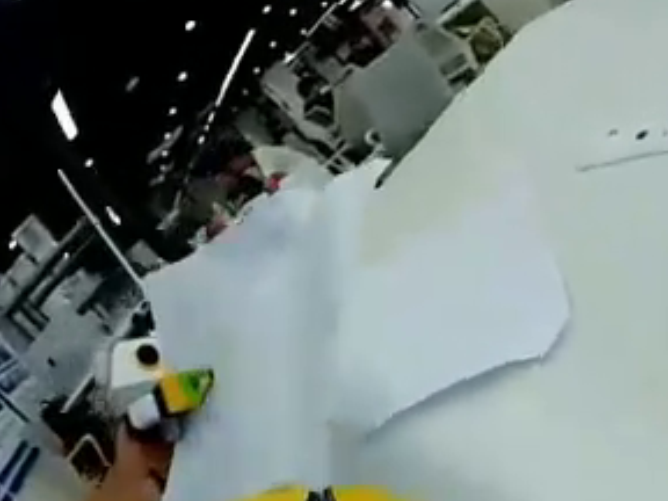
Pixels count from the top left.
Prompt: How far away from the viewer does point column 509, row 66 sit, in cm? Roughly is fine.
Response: Approximately 89 cm.

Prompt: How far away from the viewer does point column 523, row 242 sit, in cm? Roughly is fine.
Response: Approximately 40 cm.

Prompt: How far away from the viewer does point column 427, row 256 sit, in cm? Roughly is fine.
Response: Approximately 53 cm.

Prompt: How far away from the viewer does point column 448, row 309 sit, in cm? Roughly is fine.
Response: Approximately 41 cm.

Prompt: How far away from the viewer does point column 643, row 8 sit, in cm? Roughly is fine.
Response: Approximately 57 cm.

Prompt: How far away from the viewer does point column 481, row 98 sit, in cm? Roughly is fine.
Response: Approximately 87 cm.

